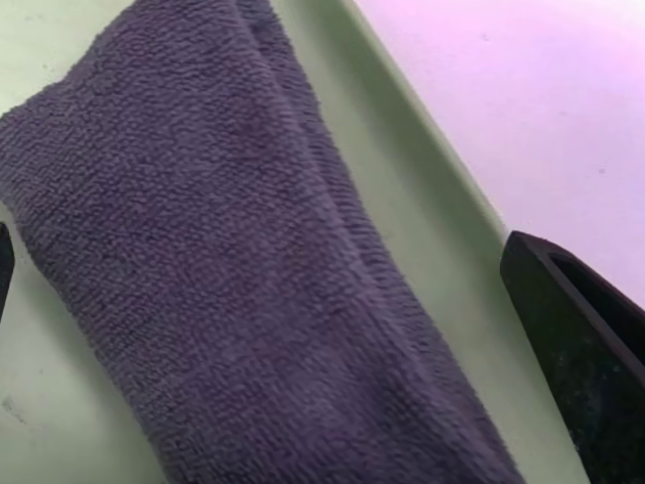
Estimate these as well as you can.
Input: Depth of the folded dark cloth at pixel (257, 307) from the viewer (inches)?
Output: Approx. 3.9 inches.
Input: what is distance of the spot at pixel (393, 194) to the camera
Report lengths in inches.
Output: Approx. 6.2 inches.
Input: For my depth test, please say which of the spot at pixel (480, 247) and the spot at pixel (11, 255) is the farther object.
Output: The spot at pixel (480, 247).
Input: how much deeper in the frame is the spot at pixel (524, 347) than the spot at pixel (168, 198)
Report lengths in inches.
Output: Approx. 2.0 inches.
Input: Looking at this photo, what's the depth of the spot at pixel (491, 157) (inches)?
Output: Approx. 6.6 inches.
Input: Say how far the spot at pixel (524, 347) is from the folded dark cloth at pixel (257, 307). Report lengths in inches.
Output: Approx. 3.1 inches.
Input: What depth does the camera see the spot at pixel (264, 468) at (inches)?
Output: Approx. 3.9 inches.
